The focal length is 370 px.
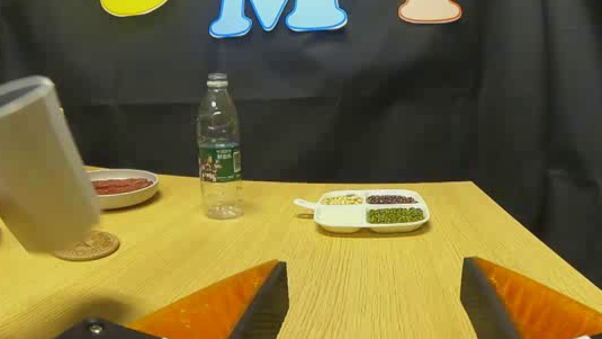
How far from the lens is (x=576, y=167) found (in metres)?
0.62

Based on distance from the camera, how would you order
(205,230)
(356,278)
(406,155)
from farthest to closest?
1. (406,155)
2. (205,230)
3. (356,278)

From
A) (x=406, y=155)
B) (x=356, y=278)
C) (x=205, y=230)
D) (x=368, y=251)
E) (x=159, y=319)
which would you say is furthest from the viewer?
(x=406, y=155)

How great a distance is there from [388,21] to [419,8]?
0.08 metres

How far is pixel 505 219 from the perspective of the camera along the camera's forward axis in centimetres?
43.5

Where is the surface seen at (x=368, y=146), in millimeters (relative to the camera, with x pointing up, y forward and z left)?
(60, 859, -158)

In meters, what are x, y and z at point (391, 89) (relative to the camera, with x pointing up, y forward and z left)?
(0.212, 0.819, -0.206)

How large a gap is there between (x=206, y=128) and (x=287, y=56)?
1.387 feet

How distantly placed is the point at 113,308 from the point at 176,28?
821mm

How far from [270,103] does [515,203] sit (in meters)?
0.65

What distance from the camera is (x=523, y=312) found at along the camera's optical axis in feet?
0.31

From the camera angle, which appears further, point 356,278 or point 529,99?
point 529,99

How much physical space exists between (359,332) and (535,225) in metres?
0.70

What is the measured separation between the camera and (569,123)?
0.62 metres

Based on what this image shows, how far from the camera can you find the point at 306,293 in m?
0.31

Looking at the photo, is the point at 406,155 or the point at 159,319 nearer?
the point at 159,319

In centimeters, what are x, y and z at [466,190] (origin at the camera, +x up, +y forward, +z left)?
(-4.8, 58.7, -27.9)

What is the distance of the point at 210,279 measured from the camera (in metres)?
0.34

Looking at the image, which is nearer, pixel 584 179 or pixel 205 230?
pixel 205 230

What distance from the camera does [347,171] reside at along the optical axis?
2.867 feet

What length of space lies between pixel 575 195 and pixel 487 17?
526mm

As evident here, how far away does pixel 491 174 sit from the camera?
2.603ft

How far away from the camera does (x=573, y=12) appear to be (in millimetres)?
554
